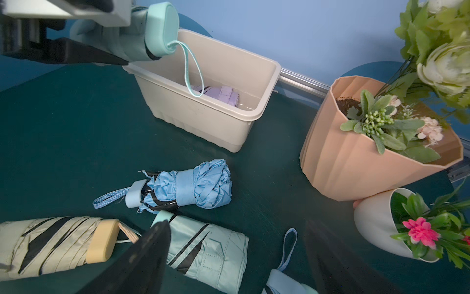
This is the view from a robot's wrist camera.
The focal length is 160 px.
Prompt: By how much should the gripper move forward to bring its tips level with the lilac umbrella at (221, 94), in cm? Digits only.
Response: 41.4

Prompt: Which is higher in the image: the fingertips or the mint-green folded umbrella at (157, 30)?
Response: the mint-green folded umbrella at (157, 30)

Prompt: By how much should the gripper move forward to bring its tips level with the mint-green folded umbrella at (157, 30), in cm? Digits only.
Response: 15.4

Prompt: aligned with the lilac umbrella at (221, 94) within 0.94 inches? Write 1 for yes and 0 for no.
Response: 0

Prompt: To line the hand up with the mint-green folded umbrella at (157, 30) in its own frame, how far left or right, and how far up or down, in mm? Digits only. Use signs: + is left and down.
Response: [+89, -108]

